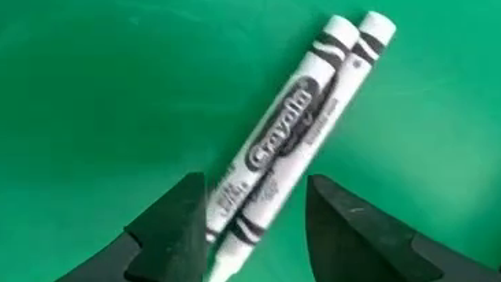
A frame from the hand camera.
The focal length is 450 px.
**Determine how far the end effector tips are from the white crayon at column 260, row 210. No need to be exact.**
0.02 m

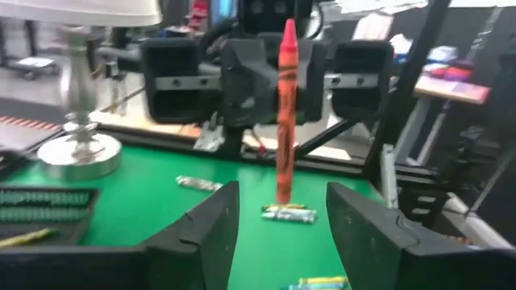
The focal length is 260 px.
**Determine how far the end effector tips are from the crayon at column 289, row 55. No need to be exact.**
0.06 m

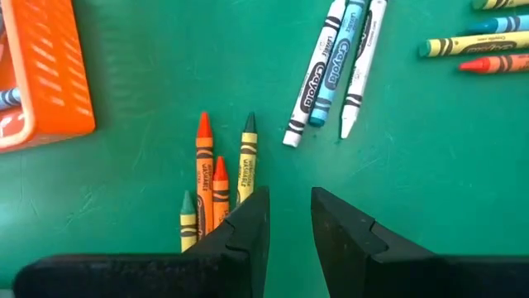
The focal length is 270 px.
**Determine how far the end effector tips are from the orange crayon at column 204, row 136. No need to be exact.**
0.06 m

